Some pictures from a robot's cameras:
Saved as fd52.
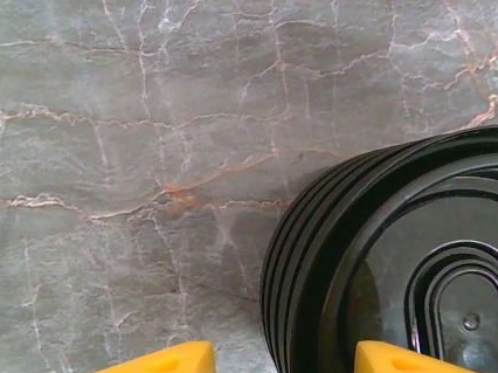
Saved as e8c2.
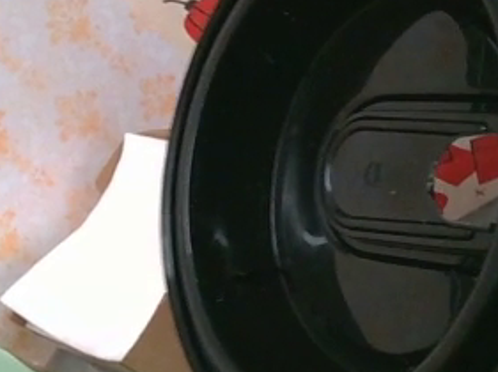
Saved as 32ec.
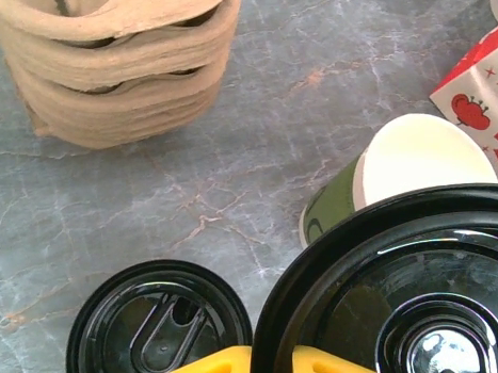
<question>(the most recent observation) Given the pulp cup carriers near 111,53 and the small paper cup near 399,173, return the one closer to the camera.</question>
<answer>pulp cup carriers</answer>
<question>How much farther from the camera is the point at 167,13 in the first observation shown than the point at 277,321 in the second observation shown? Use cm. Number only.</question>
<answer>2.3</answer>
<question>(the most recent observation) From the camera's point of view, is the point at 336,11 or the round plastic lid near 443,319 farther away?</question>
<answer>point at 336,11</answer>
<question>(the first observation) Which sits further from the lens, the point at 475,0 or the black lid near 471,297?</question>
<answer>point at 475,0</answer>
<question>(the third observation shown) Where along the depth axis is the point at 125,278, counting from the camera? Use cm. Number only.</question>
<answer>20.5</answer>
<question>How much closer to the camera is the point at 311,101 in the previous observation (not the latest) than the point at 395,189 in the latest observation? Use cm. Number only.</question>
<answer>7.0</answer>
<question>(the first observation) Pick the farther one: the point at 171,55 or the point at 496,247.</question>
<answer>point at 171,55</answer>
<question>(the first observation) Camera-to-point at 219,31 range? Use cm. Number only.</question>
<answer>15.5</answer>
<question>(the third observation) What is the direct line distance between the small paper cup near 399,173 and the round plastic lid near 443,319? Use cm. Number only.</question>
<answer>12.1</answer>
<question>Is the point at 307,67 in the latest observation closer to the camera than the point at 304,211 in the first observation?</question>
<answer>no</answer>
